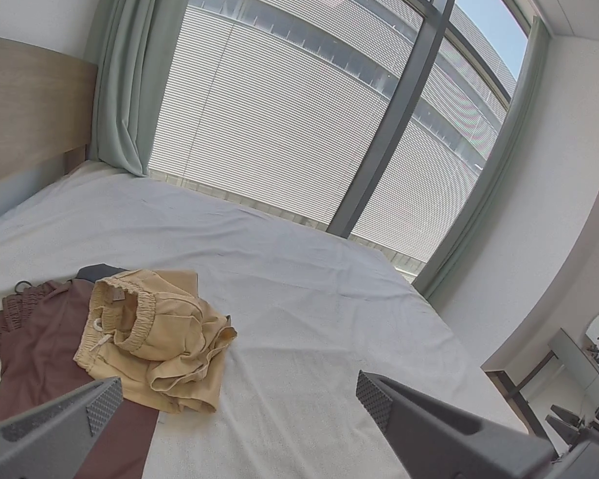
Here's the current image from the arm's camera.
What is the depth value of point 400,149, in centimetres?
Roughly 160.4 cm.
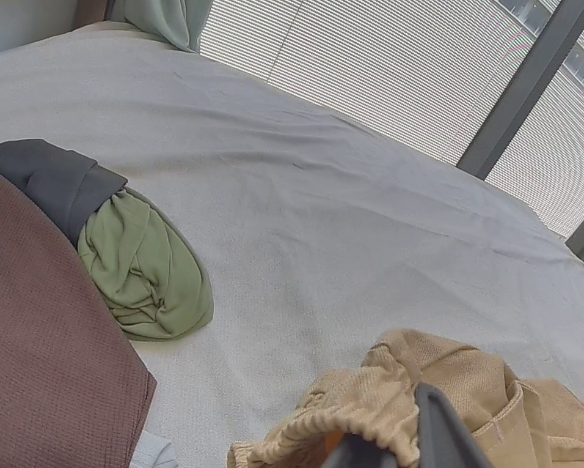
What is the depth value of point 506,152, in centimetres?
Roughly 121.2 cm.
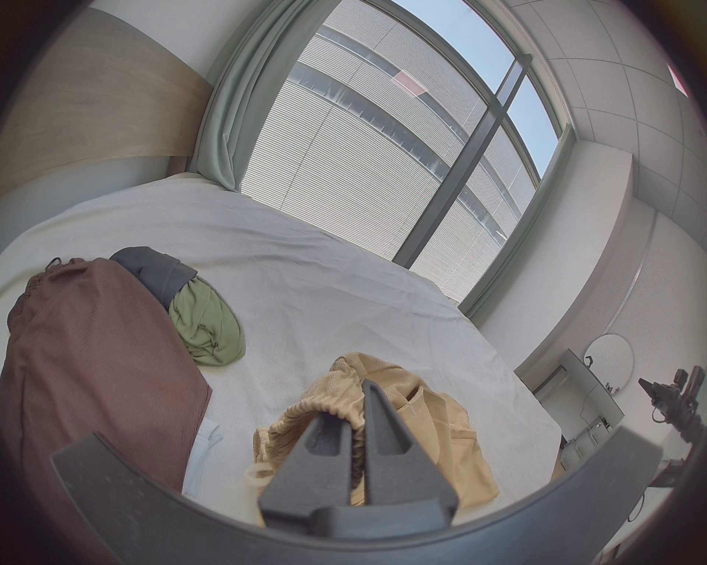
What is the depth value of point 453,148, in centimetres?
Roughly 119.5 cm.
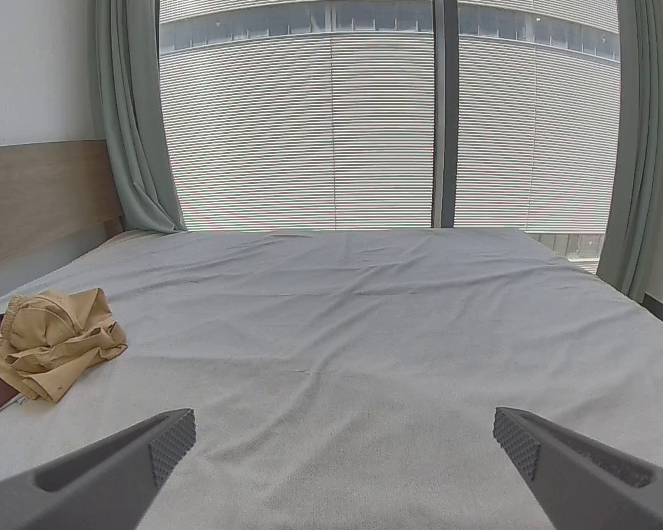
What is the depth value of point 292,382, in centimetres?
Roughly 51.8 cm.
